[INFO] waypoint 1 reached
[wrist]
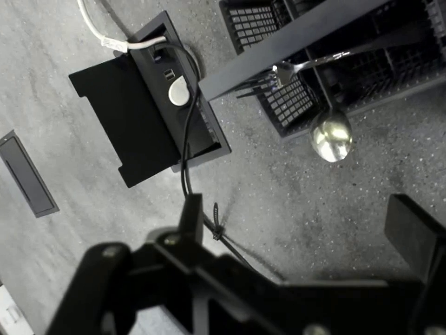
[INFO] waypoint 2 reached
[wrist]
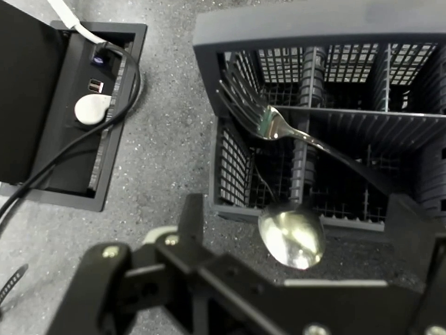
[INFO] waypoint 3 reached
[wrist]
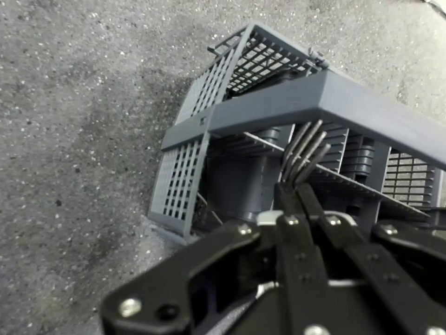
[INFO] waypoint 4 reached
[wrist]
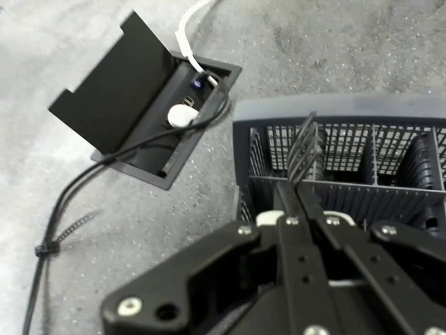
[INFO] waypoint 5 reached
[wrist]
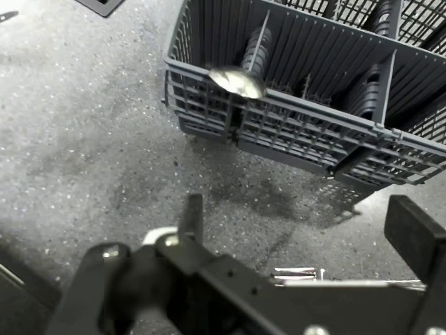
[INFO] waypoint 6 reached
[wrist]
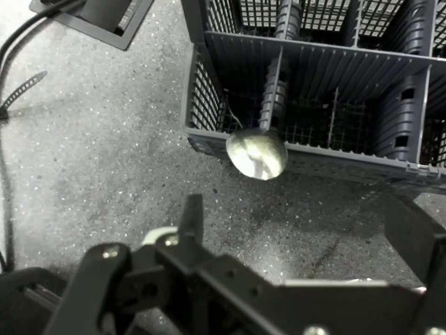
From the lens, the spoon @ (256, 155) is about 20.2 cm away.
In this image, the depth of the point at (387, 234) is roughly 15.7 cm.
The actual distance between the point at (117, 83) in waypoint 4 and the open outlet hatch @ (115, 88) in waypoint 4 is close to 0.9 cm.
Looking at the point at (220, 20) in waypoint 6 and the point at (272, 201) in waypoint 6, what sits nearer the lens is the point at (220, 20) in waypoint 6.
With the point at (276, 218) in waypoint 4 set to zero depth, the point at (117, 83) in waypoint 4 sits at 37.2 cm.
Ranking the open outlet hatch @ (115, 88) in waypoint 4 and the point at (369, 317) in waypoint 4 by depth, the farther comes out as the open outlet hatch @ (115, 88) in waypoint 4.
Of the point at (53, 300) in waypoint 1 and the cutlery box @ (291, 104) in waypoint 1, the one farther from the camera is the point at (53, 300) in waypoint 1.
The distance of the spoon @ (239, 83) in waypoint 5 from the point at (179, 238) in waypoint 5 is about 11.5 cm.
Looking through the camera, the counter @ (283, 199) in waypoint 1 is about 52.0 cm away.
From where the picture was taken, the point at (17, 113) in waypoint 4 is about 57.4 cm away.
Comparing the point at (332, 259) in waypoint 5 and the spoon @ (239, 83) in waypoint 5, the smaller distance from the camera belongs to the spoon @ (239, 83) in waypoint 5.
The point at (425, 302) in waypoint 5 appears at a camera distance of 7.6 cm.
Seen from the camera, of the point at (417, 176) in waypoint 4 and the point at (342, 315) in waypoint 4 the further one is the point at (417, 176) in waypoint 4.
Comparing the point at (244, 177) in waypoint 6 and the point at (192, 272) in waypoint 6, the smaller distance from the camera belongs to the point at (192, 272) in waypoint 6.
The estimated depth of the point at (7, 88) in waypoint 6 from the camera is 40.1 cm.
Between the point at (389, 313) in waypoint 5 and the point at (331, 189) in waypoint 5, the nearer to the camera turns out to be the point at (389, 313) in waypoint 5.
